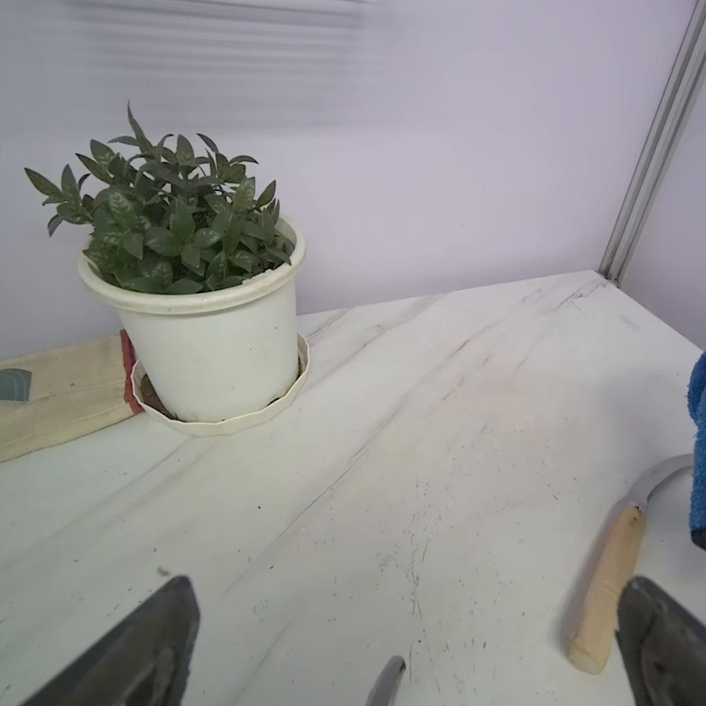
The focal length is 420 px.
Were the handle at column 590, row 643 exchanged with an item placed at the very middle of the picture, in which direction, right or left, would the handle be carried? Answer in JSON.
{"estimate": "left"}
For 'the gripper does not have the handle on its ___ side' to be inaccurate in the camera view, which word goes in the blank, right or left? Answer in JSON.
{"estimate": "right"}
